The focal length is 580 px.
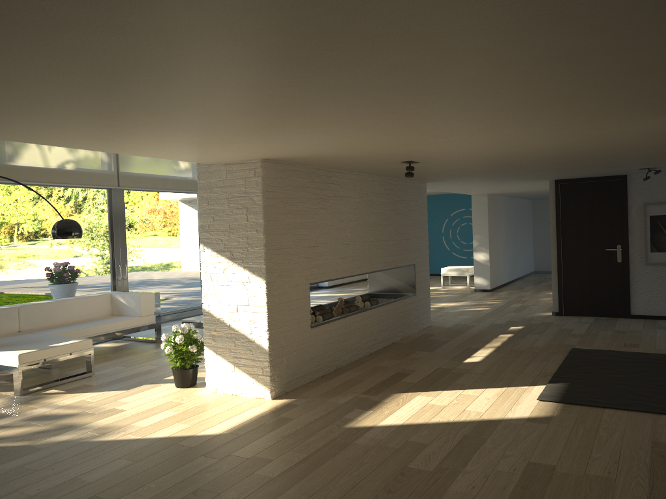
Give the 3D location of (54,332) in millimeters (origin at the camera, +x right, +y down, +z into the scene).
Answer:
(-2969, 972, 6159)

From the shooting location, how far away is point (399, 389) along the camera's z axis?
4833mm

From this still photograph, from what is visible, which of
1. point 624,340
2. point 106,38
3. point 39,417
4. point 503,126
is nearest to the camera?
point 106,38

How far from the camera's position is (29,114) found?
106 inches

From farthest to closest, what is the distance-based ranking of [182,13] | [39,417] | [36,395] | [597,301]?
[597,301]
[36,395]
[39,417]
[182,13]

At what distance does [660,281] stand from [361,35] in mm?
7337

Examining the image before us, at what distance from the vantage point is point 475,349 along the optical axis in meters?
6.28

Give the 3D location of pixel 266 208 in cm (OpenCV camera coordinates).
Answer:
(-54, -27, 466)

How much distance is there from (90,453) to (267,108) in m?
2.50

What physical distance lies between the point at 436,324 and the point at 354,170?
10.0ft

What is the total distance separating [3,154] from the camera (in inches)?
271

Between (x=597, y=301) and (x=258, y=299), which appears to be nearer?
(x=258, y=299)

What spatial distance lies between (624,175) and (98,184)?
23.6ft

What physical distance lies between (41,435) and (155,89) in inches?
115

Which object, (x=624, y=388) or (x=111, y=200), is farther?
(x=111, y=200)

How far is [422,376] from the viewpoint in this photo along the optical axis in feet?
17.1

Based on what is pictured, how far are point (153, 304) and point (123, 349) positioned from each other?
0.66 m

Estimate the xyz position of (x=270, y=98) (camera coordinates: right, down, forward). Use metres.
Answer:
(-0.28, -0.64, 2.55)

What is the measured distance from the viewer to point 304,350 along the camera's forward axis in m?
5.10

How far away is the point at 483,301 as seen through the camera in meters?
10.2

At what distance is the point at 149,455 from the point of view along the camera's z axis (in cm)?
359

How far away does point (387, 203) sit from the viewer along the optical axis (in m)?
6.73

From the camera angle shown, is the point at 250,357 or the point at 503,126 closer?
the point at 503,126
